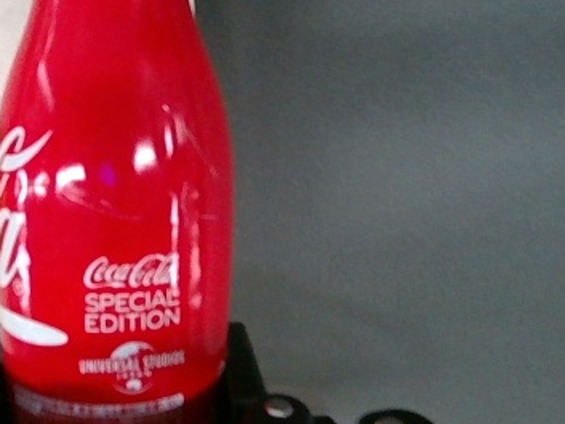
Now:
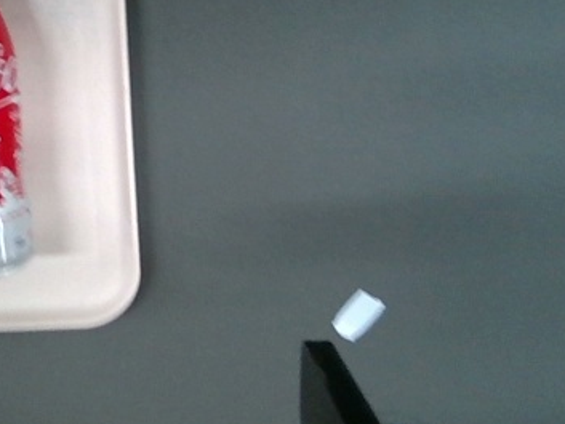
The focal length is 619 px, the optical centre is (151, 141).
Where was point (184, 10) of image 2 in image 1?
[291, 65]
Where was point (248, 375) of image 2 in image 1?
out of view
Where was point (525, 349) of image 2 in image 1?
out of view
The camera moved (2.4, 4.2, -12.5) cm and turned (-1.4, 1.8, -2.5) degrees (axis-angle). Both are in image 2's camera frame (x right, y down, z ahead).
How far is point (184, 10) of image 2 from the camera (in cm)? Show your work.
Same point in image 1: (291, 65)
Lens distortion: small
Without the rotation = (291, 65) rotated by (1.4, -1.8, 2.5) degrees = (275, 56)
Parallax in x = 275 - 184 = 91 px
Pixels from centre = 275 - 151 = 124 px
Depth = (focal length · move right - pixels from centre · move ahead) / parallax = (619 · 2.4 - 124 · (-12.5)) / 91 = (1485.6 - (-1550)) / 91 = 3035.6 / 91 = 33.4 cm
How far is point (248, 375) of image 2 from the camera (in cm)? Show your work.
Same point in image 1: out of view, so can't triangulate
Depth ≈ 37.6 cm
